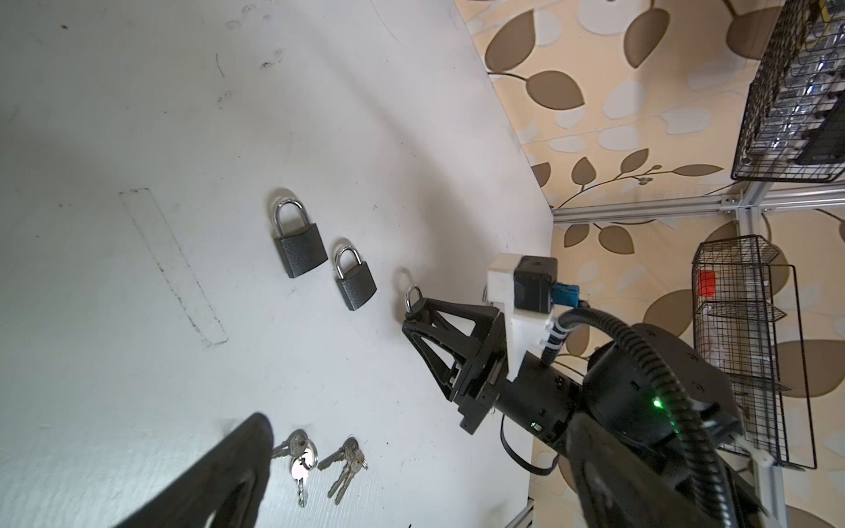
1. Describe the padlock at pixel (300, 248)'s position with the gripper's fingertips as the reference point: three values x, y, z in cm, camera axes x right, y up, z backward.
(-8.6, 6.1, -11.6)
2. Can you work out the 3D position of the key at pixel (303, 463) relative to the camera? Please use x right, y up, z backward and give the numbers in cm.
(-8.9, -14.1, -22.3)
